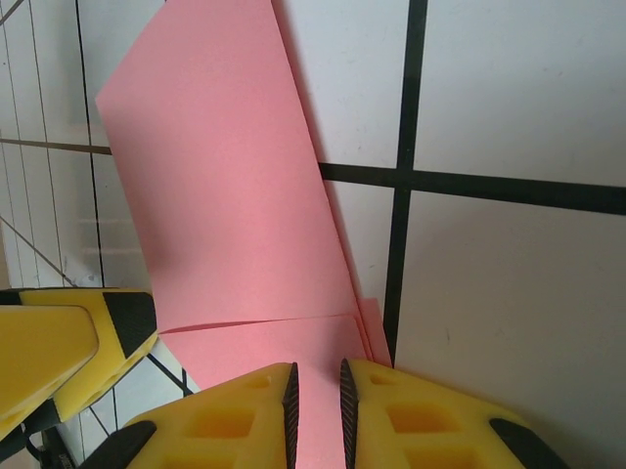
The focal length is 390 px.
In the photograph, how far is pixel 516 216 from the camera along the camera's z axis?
0.065 meters

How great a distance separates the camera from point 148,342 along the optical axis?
0.162m

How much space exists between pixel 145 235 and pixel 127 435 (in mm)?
116

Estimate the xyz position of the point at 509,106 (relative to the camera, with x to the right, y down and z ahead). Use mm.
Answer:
(32, -22, 63)

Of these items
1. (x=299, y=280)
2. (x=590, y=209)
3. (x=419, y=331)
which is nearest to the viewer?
(x=590, y=209)

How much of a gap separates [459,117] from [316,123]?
0.036m

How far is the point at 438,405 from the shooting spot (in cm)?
7.0

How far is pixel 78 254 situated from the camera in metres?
0.262

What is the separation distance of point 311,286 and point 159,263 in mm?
82

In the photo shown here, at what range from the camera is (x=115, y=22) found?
16.7 cm

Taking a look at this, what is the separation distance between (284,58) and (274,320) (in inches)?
2.80

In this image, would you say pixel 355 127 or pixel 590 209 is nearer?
pixel 590 209

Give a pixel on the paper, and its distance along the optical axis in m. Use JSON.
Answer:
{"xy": [225, 195], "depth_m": 0.121}

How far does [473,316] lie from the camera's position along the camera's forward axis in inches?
2.86

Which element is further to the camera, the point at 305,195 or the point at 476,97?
the point at 305,195

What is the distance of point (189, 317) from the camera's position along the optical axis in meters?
0.143

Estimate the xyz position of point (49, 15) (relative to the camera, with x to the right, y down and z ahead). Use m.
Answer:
(-0.160, -0.136, 0.233)

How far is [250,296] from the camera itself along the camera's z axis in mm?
117
